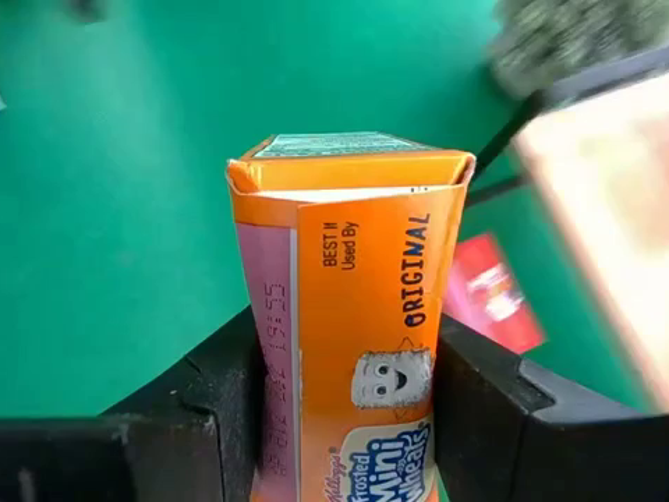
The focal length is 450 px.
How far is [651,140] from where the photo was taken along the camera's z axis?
0.280 m

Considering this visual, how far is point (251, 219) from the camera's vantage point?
0.233ft

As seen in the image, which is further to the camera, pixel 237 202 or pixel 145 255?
pixel 145 255

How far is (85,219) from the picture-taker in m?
0.383

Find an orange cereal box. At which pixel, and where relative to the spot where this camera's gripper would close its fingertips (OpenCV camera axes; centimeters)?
[349,321], offset (-0.1, -0.7, -3.6)

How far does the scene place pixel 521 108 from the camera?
261 mm

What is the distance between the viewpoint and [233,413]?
6.7 centimetres

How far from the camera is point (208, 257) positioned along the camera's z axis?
0.384 m

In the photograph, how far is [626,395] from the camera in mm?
383

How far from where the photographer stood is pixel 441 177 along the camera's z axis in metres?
0.072

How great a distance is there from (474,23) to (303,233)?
1.623 feet

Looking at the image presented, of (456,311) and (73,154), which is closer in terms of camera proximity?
(456,311)

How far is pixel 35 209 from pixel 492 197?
1.340 ft

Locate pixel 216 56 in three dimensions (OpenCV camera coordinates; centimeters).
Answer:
(-11.7, -19.3, 44.2)

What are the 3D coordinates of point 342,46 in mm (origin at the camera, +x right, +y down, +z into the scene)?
(7, -206, 457)

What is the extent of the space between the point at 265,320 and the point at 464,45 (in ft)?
1.551

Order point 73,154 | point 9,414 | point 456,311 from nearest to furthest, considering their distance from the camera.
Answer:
1. point 456,311
2. point 9,414
3. point 73,154

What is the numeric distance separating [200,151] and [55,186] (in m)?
0.132
